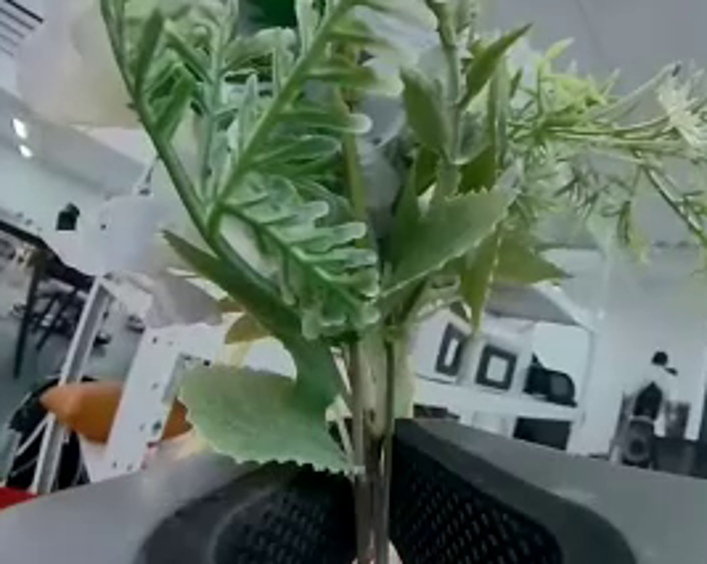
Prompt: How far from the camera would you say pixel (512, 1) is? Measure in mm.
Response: Depth: 1653 millimeters.

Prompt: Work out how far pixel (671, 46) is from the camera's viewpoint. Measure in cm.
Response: Depth: 152.2 centimeters.

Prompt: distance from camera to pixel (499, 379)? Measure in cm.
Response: 137.9 centimeters, roughly.

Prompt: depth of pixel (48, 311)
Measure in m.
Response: Roughly 2.821 meters from the viewpoint.

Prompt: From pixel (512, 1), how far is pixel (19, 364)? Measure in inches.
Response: About 133.9 inches, straight-line.

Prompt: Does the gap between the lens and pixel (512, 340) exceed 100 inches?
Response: no

